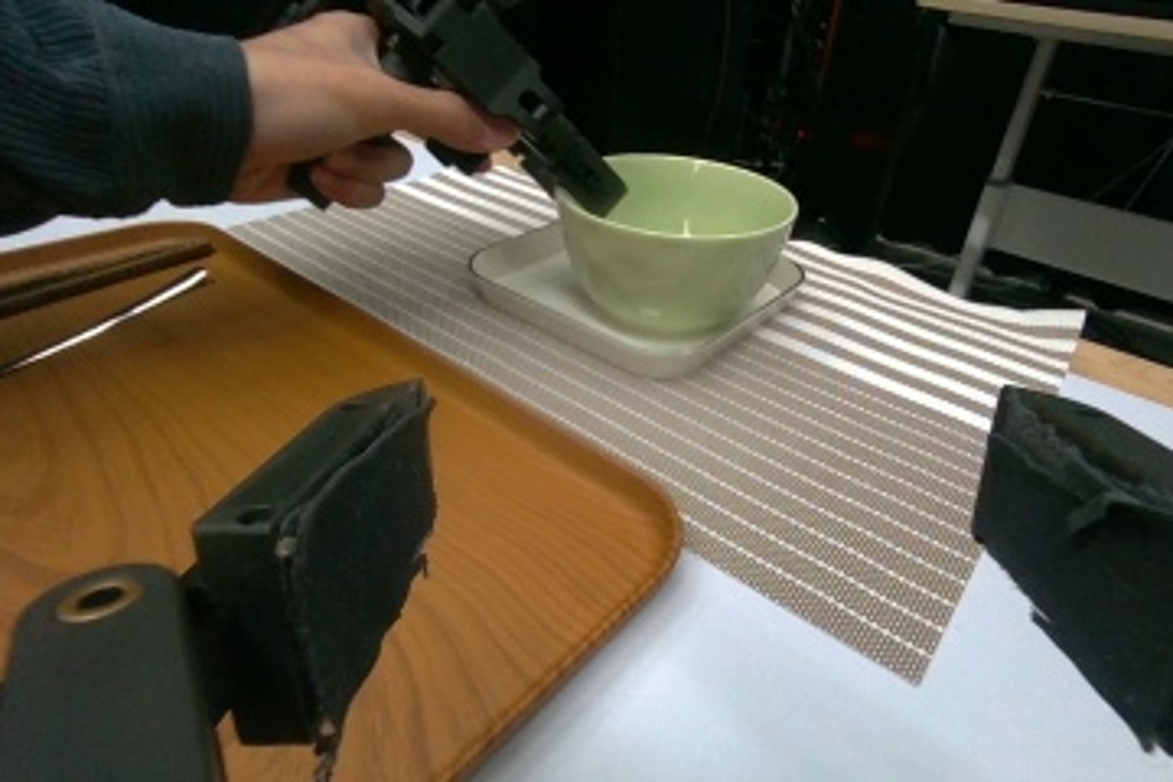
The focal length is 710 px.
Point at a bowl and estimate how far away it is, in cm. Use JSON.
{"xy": [672, 259], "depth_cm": 31.1}
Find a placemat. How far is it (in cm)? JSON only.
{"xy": [809, 444], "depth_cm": 30.0}
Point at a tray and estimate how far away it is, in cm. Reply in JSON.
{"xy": [109, 438], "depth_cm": 26.4}
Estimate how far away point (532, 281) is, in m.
0.40
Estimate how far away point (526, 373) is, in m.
0.33
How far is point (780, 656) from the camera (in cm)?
21.2
